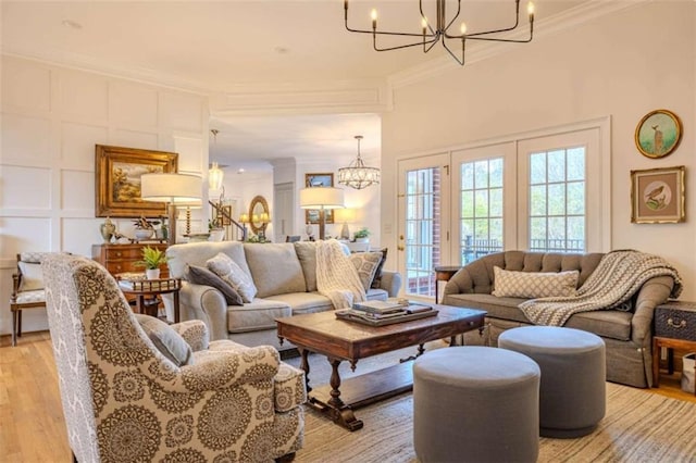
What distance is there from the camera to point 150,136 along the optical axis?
221 inches

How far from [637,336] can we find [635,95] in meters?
2.12

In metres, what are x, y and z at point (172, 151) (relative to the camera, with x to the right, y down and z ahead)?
(-2.28, -1.04, 5.79)

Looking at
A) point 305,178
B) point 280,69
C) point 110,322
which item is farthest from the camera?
point 305,178

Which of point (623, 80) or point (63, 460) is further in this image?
point (623, 80)

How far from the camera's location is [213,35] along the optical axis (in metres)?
4.60

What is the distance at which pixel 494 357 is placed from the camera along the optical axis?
2.11m

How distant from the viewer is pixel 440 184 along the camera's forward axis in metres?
5.43

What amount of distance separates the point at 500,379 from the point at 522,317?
188cm

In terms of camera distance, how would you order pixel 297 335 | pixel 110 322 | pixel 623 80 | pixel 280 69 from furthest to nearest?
pixel 280 69, pixel 623 80, pixel 297 335, pixel 110 322

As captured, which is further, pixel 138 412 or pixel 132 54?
pixel 132 54

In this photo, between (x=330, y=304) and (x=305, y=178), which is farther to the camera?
(x=305, y=178)

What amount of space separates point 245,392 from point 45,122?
4556mm

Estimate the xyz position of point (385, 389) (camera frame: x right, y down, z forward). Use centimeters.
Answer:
(24, 100, 283)

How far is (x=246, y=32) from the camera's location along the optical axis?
14.9 feet

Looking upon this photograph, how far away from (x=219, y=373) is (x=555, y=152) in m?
3.90

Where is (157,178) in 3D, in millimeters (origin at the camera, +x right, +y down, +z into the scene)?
(-1681, -465, 3932)

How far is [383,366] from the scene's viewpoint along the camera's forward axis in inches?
138

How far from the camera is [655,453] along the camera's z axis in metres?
2.11

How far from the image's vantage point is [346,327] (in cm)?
260

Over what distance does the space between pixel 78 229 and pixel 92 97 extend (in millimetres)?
1550

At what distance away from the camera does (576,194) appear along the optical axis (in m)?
4.24

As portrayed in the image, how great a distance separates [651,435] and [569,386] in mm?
528
